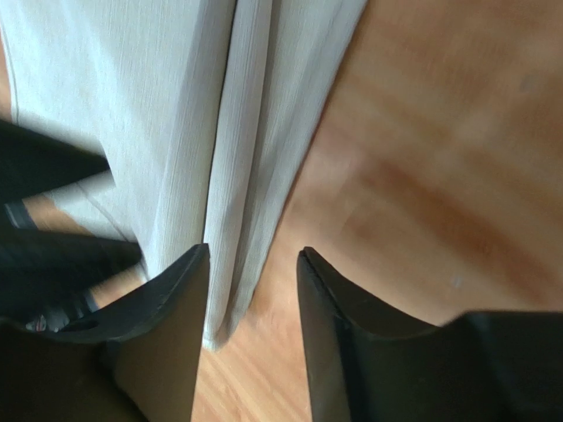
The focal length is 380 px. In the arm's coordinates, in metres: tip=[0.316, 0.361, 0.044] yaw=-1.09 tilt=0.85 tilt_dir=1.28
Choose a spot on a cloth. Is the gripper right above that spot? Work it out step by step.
Cloth: pixel (125, 84)
Going straight down, the gripper lands at: (291, 231)
Gap right in the image ≈ -0.114 m
Gap up in the image ≈ 0.064 m
Image right, in the arm's axes = (cos(yaw), sin(yaw)) = (cos(-1.09), sin(-1.09)) = (0.462, -0.887)
Image up, in the arm's axes = (-sin(yaw), cos(yaw)) = (0.887, 0.462)
Move = gap right · image right + gap up · image up = -0.114 · (0.462, -0.887) + 0.064 · (0.887, 0.462) = (0.004, 0.131) m
Goal = tip + move = (0.316, 0.361) + (0.004, 0.131) = (0.320, 0.492) m
Length of the move = √(0.004² + 0.131²) = 0.131 m
Lined up (within 0.02 m)? 0.131 ≥ 0.02, so no
